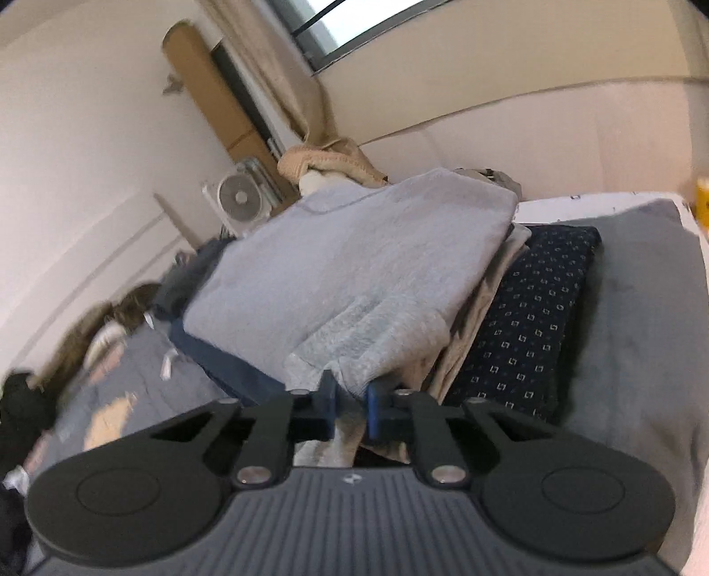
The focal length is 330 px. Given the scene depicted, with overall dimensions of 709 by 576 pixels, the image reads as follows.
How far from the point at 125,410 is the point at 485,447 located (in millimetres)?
724

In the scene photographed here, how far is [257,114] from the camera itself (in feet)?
4.725

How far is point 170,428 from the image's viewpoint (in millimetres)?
67

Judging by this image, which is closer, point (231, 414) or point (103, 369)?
point (231, 414)

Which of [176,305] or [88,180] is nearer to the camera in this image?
[176,305]

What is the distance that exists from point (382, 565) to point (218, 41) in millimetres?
1821

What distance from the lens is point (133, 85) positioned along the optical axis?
128.2 centimetres

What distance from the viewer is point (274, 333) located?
188 mm

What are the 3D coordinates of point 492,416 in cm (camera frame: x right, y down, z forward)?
(3.7, 3.4, 8.0)

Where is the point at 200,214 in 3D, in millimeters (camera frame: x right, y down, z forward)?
(-832, -401, 1638)

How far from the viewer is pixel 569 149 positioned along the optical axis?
2.597 feet

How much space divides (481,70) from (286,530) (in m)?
1.100

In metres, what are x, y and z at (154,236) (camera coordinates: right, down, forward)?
(-0.999, -0.265, 1.440)

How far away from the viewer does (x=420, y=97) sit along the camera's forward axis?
0.975 meters

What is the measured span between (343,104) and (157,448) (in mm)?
1338

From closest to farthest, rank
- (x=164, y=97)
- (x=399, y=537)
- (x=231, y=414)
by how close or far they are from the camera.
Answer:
(x=399, y=537), (x=231, y=414), (x=164, y=97)

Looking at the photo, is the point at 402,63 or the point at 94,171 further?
the point at 94,171

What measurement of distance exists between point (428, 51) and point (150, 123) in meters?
1.454

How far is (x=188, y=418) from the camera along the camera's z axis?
0.235ft

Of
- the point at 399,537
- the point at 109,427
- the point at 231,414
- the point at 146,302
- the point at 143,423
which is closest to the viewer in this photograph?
the point at 399,537

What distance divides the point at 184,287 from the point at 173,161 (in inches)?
53.38

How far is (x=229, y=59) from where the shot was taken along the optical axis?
125.9cm

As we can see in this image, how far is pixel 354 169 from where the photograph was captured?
1.025 metres
